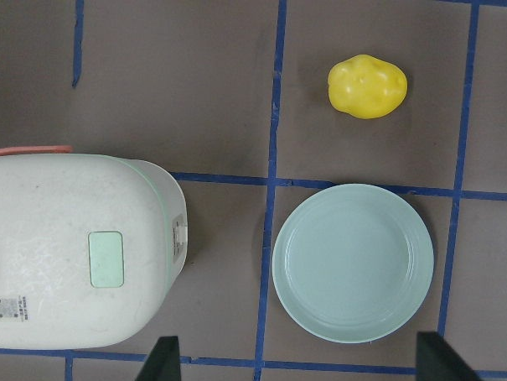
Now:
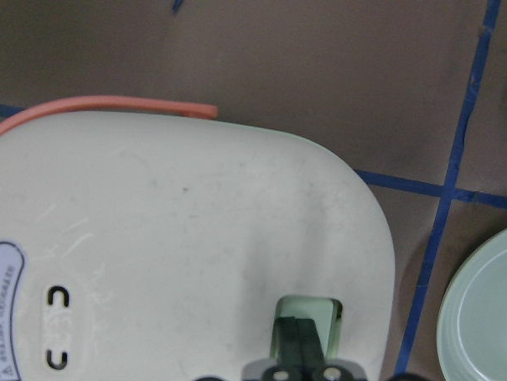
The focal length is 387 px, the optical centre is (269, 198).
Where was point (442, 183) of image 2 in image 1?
[266, 176]
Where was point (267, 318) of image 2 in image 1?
[83, 243]
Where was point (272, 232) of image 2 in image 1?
[80, 202]
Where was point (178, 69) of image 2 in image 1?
[81, 123]
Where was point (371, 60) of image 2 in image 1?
[205, 101]
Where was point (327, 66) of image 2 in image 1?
[177, 109]
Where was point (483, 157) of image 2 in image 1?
[290, 155]
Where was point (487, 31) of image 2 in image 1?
[278, 74]
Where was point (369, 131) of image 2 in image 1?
[211, 147]
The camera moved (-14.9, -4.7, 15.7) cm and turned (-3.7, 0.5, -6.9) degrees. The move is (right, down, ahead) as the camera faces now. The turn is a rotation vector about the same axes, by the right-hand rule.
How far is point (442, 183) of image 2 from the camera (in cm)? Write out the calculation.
Same point in image 1: (266, 176)
Lens distortion: small
With the camera's turn undone = (266, 176) rotated by (3.7, -0.5, 6.9) degrees = (267, 150)
Disparity in x = 267 - 442 = -175 px
Pixels from centre = 267 - 269 = -2 px
Depth = (focal length * move right - pixels from centre * move ahead) / disparity = (387 * (-14.9) - (-2) * 15.7) / (-175) = (-5766.3 - (-31.4)) / (-175) = -5734.9 / (-175) = 32.8 cm
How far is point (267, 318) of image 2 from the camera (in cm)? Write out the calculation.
Same point in image 1: (83, 243)
Lens distortion: small
With the camera's turn undone = (83, 243) rotated by (3.7, -0.5, 6.9) degrees = (77, 195)
Disparity in x = 77 - 267 = -190 px
Pixels from centre = 77 - 269 = -192 px
Depth = (focal length * move right - pixels from centre * move ahead) / disparity = (387 * (-14.9) - (-192) * 15.7) / (-190) = (-5766.3 - (-3014.4)) / (-190) = -2751.9 / (-190) = 14.5 cm
